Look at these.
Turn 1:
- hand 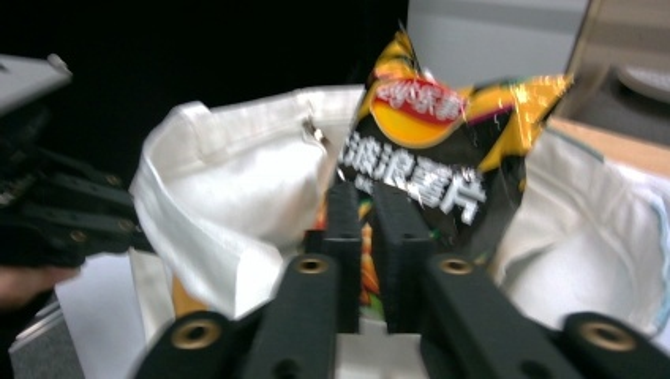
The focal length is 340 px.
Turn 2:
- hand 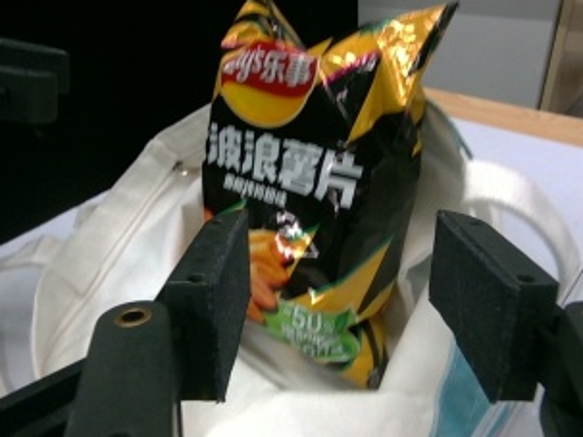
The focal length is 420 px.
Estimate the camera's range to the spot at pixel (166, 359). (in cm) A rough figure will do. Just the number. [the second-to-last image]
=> 5
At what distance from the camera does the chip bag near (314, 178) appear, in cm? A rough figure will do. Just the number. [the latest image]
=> 20
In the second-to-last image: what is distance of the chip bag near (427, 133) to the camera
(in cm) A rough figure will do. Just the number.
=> 18
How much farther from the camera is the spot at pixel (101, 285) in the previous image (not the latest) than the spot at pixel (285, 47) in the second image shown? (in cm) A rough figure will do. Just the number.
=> 12
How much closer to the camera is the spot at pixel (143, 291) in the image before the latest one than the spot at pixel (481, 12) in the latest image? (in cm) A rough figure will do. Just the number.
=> 101
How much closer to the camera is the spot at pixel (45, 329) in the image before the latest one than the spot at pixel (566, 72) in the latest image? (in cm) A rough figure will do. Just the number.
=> 32
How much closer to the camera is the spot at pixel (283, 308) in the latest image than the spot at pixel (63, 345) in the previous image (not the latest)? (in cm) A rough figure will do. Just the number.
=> 76
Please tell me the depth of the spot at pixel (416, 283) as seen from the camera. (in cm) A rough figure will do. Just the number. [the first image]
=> 8
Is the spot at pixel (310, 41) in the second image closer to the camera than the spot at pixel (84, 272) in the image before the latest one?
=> Nope
